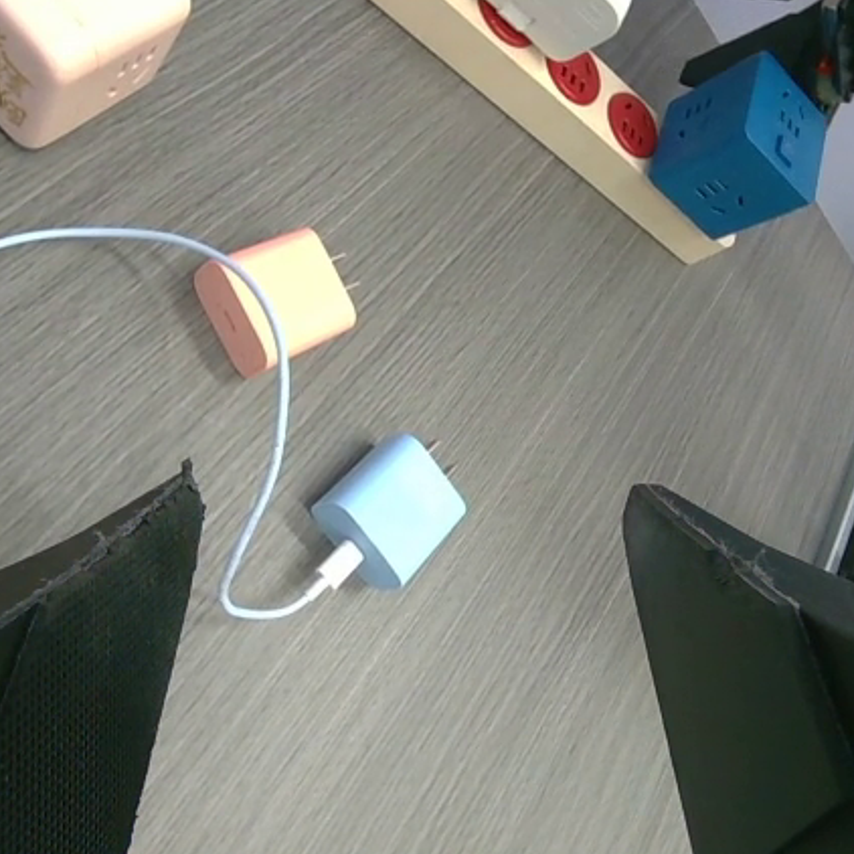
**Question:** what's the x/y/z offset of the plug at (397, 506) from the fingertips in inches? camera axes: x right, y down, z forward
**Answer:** (-0.4, 0.8, 5.5)

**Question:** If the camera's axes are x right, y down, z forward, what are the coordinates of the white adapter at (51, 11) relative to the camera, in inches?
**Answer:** (-4.3, -4.3, 8.7)

